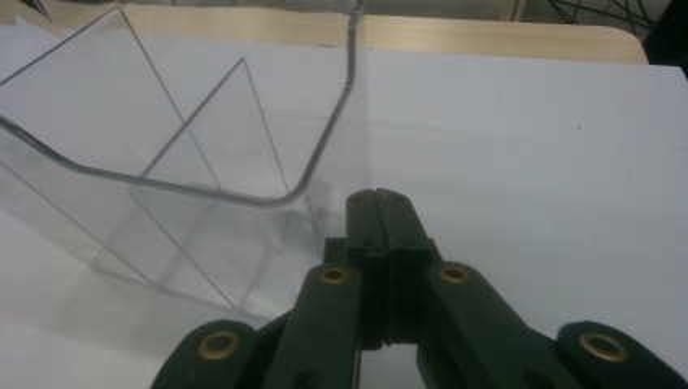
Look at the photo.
**Question:** What is the distance between the camera and the white table near (526, 162)?
1. 0.268 m 2. 0.185 m
**Answer:** 2

**Question:** The white table near (526, 162) and the spot at (602, 318): distance?
1. 0.038 m 2. 0.082 m
**Answer:** 2

**Question:** Estimate how far from the lens the spot at (602, 318) is.
1. 0.063 m 2. 0.132 m
**Answer:** 2

**Question:** the spot at (278, 303) further from lens than the spot at (30, 308)
1. Yes 2. No
**Answer:** 2

